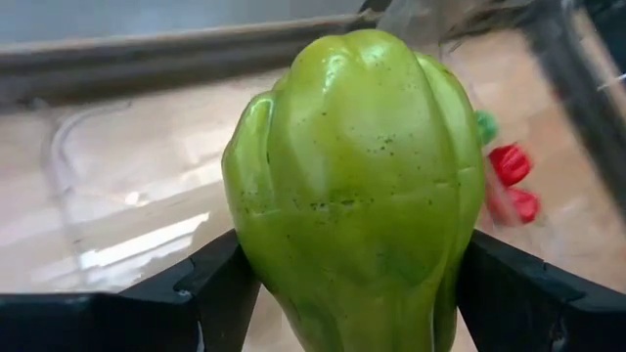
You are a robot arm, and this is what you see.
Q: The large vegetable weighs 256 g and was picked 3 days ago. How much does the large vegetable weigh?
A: 256 g
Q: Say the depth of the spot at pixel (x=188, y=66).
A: 18.7cm
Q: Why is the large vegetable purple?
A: The large vegetable is green, not purple.
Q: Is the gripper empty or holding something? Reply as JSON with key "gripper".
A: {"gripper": "holding"}
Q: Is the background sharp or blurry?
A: Blurry
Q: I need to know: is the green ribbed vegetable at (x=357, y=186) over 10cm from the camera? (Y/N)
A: N
